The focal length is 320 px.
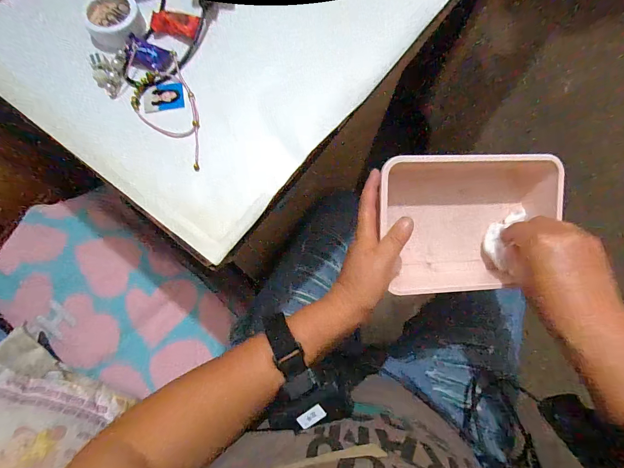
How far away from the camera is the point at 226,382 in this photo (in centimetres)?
29.9

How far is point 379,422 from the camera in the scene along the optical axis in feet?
0.908

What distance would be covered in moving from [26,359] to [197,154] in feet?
1.364

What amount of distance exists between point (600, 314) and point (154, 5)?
498 millimetres

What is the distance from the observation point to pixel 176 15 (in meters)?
0.316

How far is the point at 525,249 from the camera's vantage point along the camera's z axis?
307 mm

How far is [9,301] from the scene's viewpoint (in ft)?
1.720

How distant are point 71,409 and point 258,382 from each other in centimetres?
26.4

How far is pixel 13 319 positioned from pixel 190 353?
268mm

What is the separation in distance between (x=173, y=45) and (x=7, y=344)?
46.1 centimetres

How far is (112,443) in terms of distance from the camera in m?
0.250

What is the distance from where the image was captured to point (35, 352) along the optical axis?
1.585 ft

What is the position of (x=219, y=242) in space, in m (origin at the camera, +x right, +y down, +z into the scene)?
(-0.078, 0.008, 0.273)

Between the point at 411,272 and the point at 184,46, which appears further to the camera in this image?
the point at 411,272

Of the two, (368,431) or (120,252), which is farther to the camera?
(120,252)

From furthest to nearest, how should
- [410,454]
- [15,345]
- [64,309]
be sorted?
[64,309], [15,345], [410,454]

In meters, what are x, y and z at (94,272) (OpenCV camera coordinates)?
(-0.353, 0.062, 0.530)

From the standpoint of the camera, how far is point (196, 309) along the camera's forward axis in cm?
54.4

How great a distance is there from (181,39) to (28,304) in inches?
18.63

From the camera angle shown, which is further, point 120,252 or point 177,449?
point 120,252

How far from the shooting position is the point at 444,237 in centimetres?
38.4

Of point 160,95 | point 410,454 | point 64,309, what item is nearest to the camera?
point 410,454

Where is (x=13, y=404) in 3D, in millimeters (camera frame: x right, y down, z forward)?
(-331, 190, 363)
